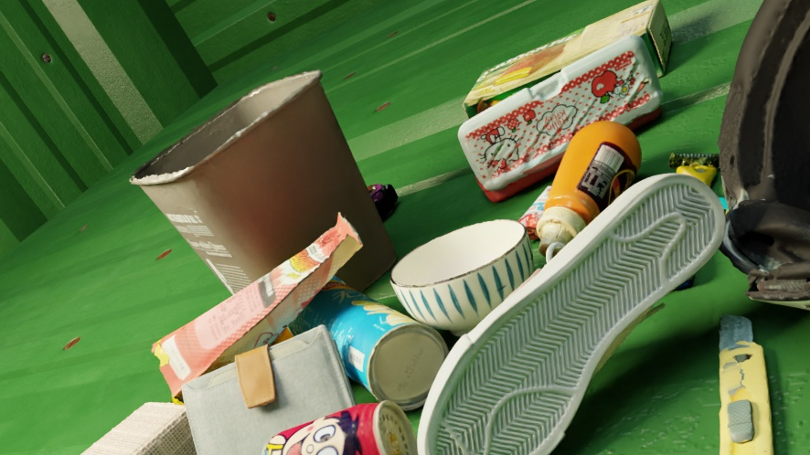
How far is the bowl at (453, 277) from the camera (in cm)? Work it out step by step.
Edges: (403, 307), (530, 243)
Real size parallel to the image plane ≈ 11.7 cm
Size in pixels = √((530 − 403)² + (307 − 243)²) = 142 px
Focal length ≈ 840 px
Depth = focal length × real size ÷ size in pixels = 840 × 11.7 ÷ 142 = 69.2 cm
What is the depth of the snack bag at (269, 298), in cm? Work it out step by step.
Edges: (163, 378), (361, 241)
Real size parallel to the image plane ≈ 21.2 cm
Size in pixels = √((361 − 163)² + (378 − 241)²) = 241 px
Depth = focal length × real size ÷ size in pixels = 840 × 21.2 ÷ 241 = 73.9 cm
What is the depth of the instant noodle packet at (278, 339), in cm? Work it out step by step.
Edges: (173, 402), (290, 332)
Real size parallel to the image plane ≈ 13.7 cm
Size in pixels = √((290 − 173)² + (402 − 332)²) = 136 px
Depth = focal length × real size ÷ size in pixels = 840 × 13.7 ÷ 136 = 84.6 cm
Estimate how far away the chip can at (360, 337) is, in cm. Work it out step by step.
Edges: (299, 314), (432, 383)
Real size parallel to the image plane ≈ 13.0 cm
Size in pixels = √((432 − 299)² + (383 − 314)²) = 150 px
Depth = focal length × real size ÷ size in pixels = 840 × 13.0 ÷ 150 = 72.8 cm
